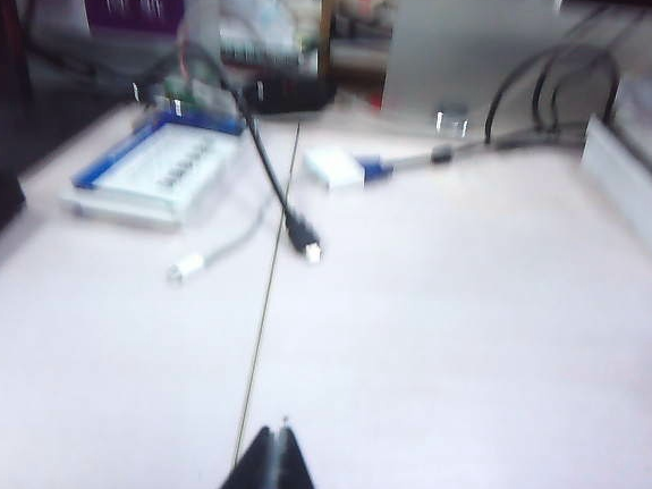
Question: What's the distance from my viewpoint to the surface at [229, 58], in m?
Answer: 0.635 metres.

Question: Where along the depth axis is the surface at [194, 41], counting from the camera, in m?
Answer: 0.582 metres.

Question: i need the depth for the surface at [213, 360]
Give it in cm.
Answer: 30.3 centimetres.

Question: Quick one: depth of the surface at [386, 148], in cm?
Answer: 56.2 centimetres.

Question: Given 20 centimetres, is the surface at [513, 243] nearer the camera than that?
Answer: No.

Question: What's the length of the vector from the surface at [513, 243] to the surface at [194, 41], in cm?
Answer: 41.0 centimetres.

